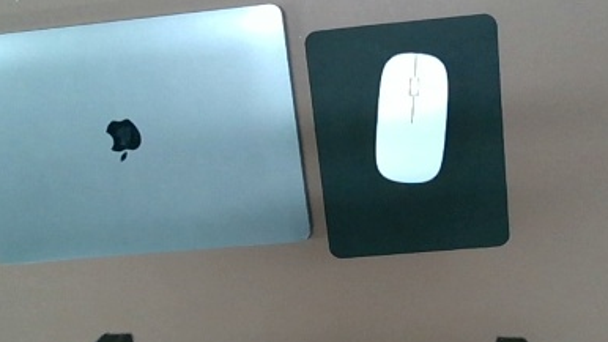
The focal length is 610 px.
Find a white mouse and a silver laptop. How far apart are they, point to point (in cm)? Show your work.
White mouse: at (415, 78), depth ≈ 51.9 cm
Silver laptop: at (137, 136), depth ≈ 54.4 cm
Offset in the image plane ≈ 25.0 cm
Depth offset = 54.4 - 51.9 = 2.5 cm
Distance = √(offset in the image plane² + depth offset²) = √(25.0² + 2.5²) = 25.1 cm
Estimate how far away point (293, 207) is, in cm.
55.2
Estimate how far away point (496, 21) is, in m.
0.52
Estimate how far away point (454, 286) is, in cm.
56.8
